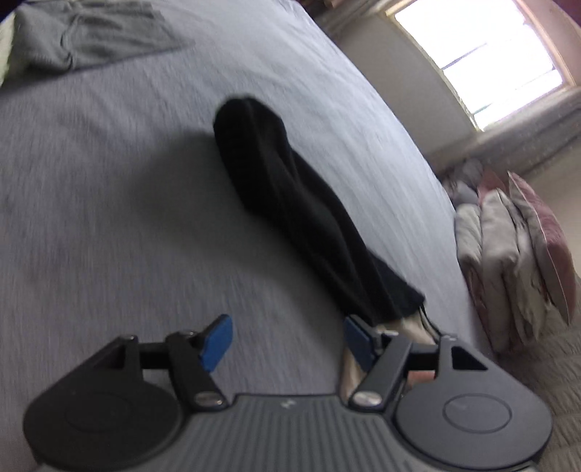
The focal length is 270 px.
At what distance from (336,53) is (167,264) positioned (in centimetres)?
132.0

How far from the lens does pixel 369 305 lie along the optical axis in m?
0.27

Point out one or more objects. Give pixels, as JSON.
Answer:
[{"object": "grey garment", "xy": [90, 32]}, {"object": "pink pillow", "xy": [555, 250]}]

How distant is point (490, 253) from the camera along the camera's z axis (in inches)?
28.77

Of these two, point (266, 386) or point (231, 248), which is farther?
point (231, 248)

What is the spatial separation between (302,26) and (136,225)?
3.915 ft

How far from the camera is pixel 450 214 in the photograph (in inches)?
43.06

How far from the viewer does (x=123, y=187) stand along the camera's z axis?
0.15 meters

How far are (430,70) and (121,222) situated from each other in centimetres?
249.7

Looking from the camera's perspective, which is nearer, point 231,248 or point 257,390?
point 257,390

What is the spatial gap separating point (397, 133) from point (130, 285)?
1108 mm

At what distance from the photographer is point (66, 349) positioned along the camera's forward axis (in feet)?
0.31

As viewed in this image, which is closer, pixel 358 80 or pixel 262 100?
pixel 262 100

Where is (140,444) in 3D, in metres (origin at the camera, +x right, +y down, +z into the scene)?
(-0.031, 0.039, 0.040)

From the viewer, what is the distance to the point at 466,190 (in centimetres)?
159.2

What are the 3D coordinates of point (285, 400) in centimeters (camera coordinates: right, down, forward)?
(-0.1, 3.5, 6.0)

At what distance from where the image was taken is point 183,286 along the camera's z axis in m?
0.16

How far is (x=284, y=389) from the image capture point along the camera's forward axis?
7.01 inches
